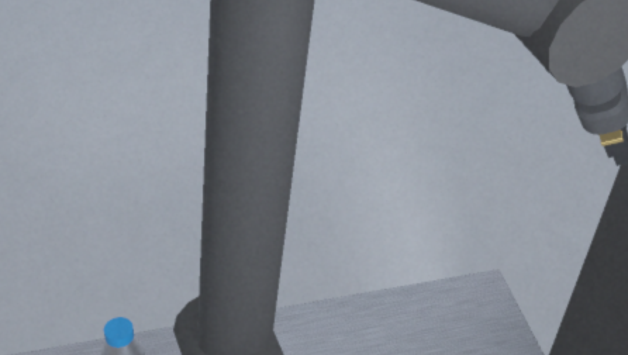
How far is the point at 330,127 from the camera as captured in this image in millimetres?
2718

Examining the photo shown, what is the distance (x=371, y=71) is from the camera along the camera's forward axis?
9.639ft

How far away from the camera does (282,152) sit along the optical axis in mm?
757

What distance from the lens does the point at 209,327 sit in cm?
90.5

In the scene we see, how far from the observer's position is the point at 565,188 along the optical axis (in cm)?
257.3

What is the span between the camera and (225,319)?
0.884 m

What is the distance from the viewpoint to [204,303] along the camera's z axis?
89.2 cm

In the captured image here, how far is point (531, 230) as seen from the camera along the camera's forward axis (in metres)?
2.442

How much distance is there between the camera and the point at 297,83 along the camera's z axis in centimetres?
71.8
